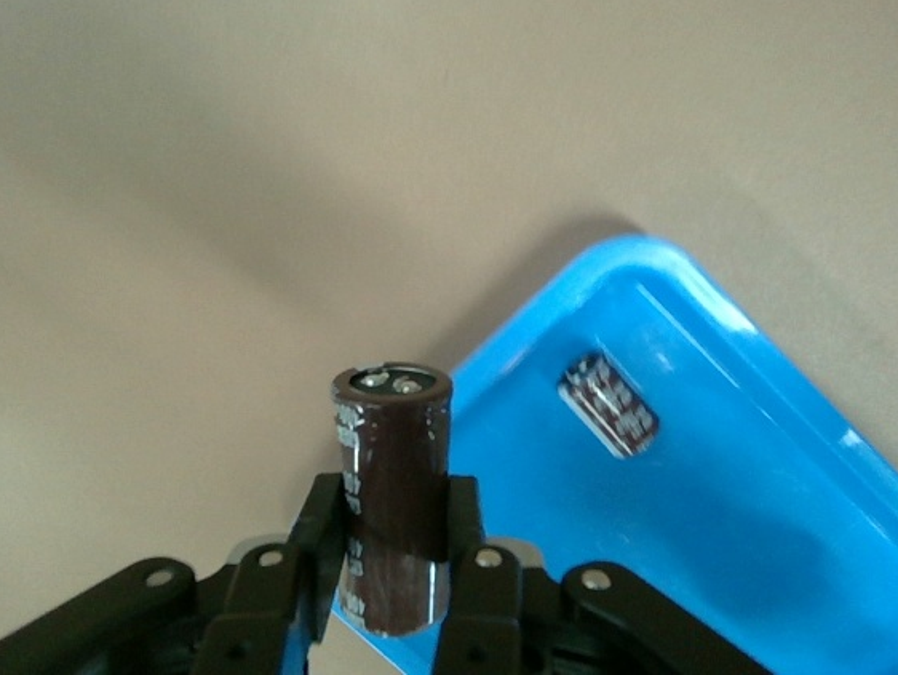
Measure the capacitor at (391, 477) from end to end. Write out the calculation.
Actual size ≈ 6.6 cm
Edge pixels: (391, 363), (391, 635)
Size in pixels = 635 - 363 = 272 px
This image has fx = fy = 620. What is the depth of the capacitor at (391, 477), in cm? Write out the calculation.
Distance from the camera = focal length * actual size / size in pixels = 620 * 6.6 / 272 = 15.0 cm
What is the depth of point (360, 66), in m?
0.30
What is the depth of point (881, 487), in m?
0.29
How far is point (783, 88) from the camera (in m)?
0.28
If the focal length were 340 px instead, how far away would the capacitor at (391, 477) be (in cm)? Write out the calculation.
Distance from the camera = focal length * actual size / size in pixels = 340 * 6.6 / 272 = 8.2 cm
